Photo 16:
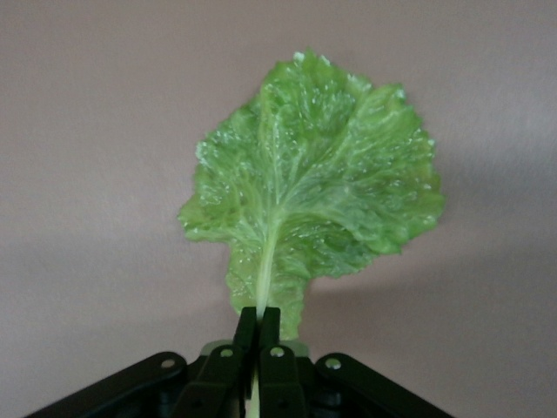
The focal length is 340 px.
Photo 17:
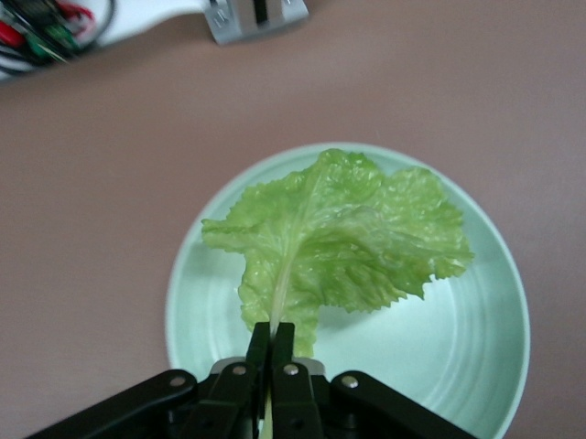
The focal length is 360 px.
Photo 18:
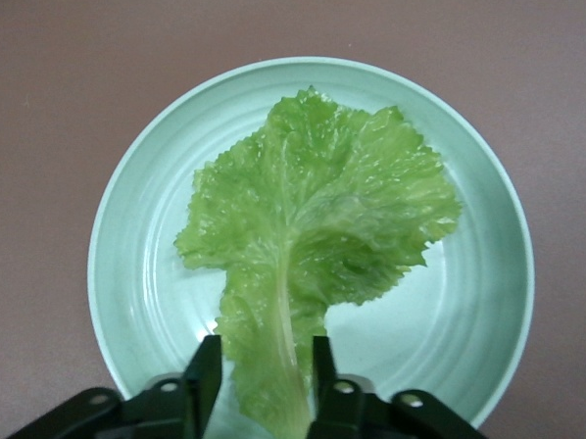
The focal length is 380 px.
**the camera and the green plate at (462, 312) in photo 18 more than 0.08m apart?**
yes

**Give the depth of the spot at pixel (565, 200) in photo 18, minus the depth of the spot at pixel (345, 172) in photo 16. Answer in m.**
0.047m

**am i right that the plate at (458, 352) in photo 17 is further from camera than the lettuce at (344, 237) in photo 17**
yes

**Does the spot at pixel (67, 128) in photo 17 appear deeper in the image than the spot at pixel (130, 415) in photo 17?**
yes

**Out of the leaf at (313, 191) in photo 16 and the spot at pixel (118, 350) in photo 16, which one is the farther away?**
the spot at pixel (118, 350) in photo 16

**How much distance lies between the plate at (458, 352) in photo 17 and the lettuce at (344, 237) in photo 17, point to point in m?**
0.112m

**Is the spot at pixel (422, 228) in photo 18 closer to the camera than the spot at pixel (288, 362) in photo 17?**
no

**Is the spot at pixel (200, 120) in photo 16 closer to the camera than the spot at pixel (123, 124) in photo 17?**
yes

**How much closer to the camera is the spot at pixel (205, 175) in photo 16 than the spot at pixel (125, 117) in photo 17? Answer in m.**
0.099m

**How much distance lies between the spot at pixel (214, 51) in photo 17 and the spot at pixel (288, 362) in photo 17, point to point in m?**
0.257m

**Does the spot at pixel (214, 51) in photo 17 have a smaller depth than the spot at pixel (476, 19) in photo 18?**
no

